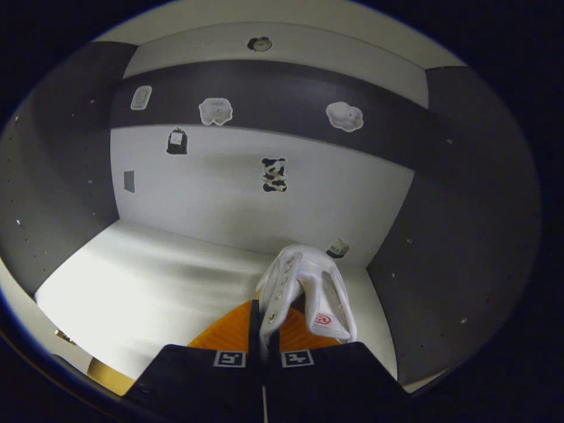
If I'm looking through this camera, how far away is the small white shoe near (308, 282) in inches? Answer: about 5.5 in
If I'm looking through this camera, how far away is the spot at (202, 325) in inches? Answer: about 6.0 in
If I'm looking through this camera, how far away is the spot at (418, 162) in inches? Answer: about 8.6 in
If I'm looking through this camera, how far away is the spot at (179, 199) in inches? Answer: about 10.3 in
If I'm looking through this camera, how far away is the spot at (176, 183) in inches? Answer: about 9.8 in
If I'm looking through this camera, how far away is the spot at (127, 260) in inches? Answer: about 7.8 in
